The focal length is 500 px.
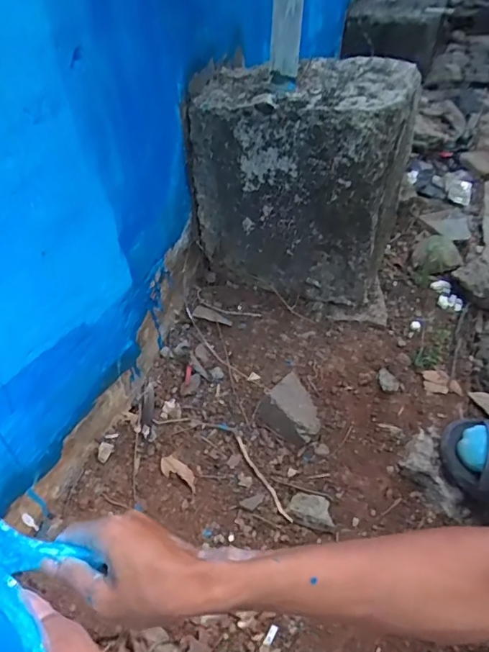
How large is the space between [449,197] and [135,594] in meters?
1.005

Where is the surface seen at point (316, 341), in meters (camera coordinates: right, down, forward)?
(0.108, 0.023, 0.758)

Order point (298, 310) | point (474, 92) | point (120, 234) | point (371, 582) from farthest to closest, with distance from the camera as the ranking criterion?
point (474, 92), point (298, 310), point (120, 234), point (371, 582)

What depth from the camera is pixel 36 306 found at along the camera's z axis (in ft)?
1.658

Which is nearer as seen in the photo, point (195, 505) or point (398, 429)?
point (195, 505)

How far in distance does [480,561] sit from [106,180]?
508 millimetres

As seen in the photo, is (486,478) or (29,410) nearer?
(29,410)

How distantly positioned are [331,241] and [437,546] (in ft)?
1.521

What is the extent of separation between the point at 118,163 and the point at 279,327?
338mm

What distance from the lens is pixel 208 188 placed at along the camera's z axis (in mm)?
756

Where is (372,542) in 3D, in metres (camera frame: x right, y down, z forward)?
(0.095, 0.161, 0.373)

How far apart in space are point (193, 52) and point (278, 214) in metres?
0.247

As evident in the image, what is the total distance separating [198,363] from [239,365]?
6.2cm

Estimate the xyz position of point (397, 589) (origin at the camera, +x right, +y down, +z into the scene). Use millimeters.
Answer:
(106, 183, 348)

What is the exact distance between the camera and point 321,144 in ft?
2.071

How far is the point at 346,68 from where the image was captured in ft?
2.347

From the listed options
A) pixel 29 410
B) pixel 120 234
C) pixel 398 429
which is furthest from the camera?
pixel 398 429

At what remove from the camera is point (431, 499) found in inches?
25.60

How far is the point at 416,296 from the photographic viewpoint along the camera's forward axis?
868 mm

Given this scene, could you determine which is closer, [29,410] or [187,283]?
[29,410]

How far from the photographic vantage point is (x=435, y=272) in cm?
88.9

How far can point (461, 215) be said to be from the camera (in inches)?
40.74

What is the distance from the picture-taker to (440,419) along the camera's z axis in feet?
2.332
